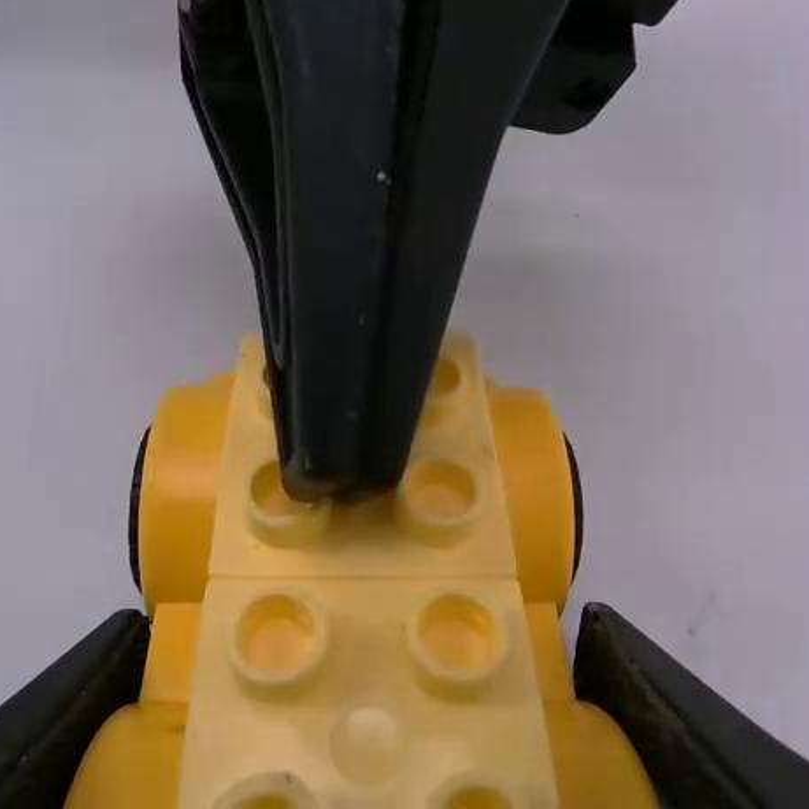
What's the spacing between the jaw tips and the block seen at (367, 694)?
2.9 centimetres
